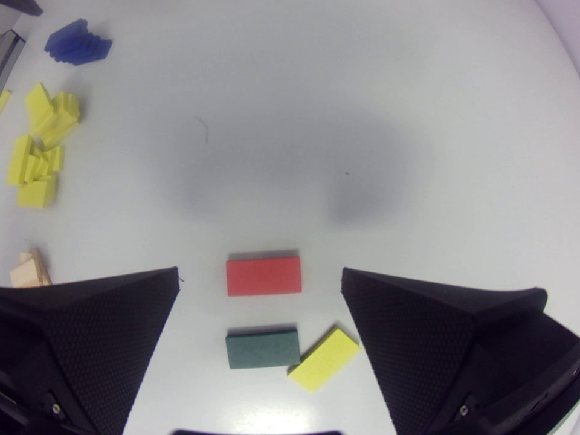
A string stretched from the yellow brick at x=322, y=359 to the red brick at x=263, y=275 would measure 62 mm.
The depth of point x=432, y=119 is 175 mm.
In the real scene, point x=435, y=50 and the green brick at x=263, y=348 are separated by 266 mm, point to point.
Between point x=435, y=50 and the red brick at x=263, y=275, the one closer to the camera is the red brick at x=263, y=275.
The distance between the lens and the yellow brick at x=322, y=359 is 146 mm.
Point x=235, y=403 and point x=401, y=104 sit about 231 mm from each other.
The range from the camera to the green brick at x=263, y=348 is 146 mm.
